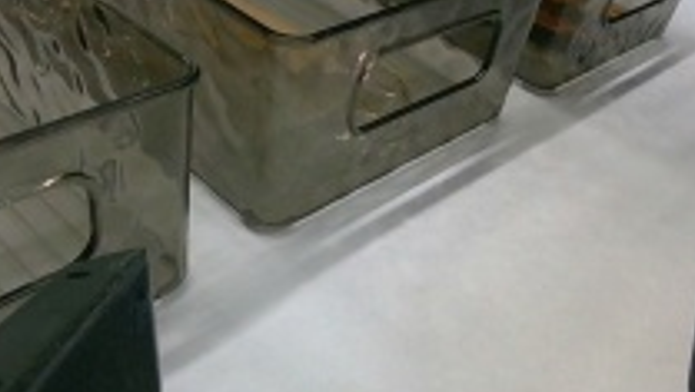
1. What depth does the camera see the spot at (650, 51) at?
432 mm
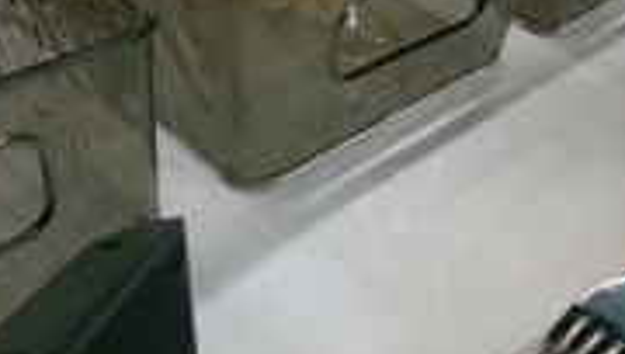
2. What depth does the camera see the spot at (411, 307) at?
225 mm
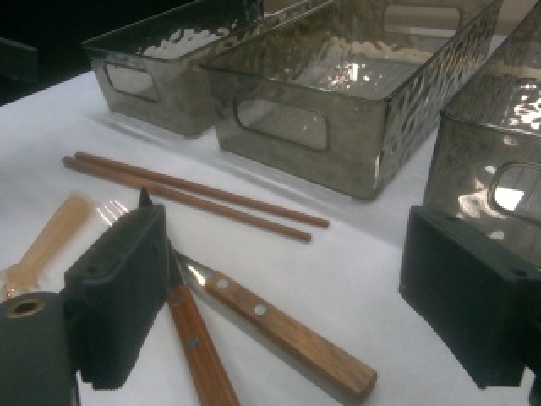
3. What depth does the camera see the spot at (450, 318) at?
80 mm
